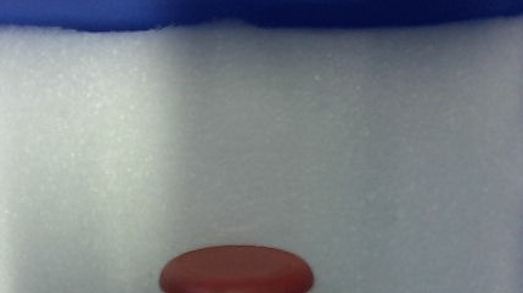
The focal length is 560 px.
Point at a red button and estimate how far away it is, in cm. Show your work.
Location: (218, 277)
Edges: (159, 280), (313, 276)
Apparent size = √((313 − 159)² + (280 − 276)²) = 154 px
Real size ≈ 3.8 cm
Distance = focal length × real size / apparent size = 560 × 3.8 / 154 = 13.8 cm
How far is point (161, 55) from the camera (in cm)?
15.6
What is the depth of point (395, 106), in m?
0.157
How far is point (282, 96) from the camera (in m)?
0.157
